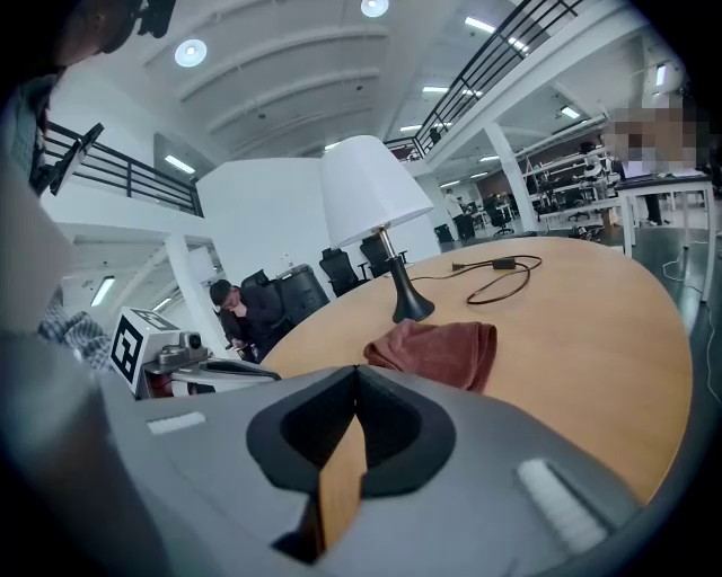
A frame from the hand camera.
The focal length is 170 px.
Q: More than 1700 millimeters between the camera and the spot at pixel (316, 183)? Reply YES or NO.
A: YES
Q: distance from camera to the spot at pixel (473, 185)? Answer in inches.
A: roughly 176 inches
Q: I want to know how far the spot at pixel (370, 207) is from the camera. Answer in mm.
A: roughly 223 millimeters
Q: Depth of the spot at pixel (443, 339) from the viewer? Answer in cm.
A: roughly 20 centimeters
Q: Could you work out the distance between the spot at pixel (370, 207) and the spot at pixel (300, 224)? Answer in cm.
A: roughly 271 centimeters
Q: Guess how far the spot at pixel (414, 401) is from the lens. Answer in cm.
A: roughly 6 centimeters
